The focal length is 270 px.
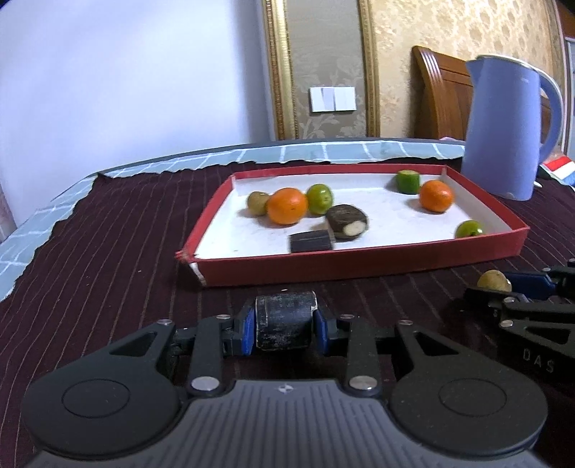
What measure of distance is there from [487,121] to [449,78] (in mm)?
867

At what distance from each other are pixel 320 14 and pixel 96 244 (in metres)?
0.952

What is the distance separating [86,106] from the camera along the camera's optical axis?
2.325ft

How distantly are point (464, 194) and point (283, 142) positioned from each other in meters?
0.459

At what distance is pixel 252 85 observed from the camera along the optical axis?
33.21 inches

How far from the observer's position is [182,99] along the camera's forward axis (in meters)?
0.813

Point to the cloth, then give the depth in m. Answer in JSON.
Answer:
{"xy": [108, 252], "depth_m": 0.276}

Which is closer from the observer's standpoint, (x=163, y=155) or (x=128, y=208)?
(x=128, y=208)

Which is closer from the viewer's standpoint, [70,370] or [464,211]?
[70,370]

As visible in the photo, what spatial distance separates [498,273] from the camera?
0.143 meters

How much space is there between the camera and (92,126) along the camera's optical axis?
0.755 metres

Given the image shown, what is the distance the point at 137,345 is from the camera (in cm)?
7.9

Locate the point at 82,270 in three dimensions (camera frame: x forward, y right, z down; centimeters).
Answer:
(24.6, -23.5, 3.6)

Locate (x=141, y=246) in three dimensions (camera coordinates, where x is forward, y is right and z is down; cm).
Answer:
(28.2, -16.7, 0.8)

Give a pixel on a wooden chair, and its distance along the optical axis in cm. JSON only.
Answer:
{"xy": [442, 94], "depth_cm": 86.3}

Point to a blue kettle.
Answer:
(507, 126)

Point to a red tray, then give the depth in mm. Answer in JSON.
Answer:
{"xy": [359, 265], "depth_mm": 198}

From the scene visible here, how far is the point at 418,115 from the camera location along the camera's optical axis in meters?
0.986

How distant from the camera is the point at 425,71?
836 millimetres

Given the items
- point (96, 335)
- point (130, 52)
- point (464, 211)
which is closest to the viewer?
point (96, 335)

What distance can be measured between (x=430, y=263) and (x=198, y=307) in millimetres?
191
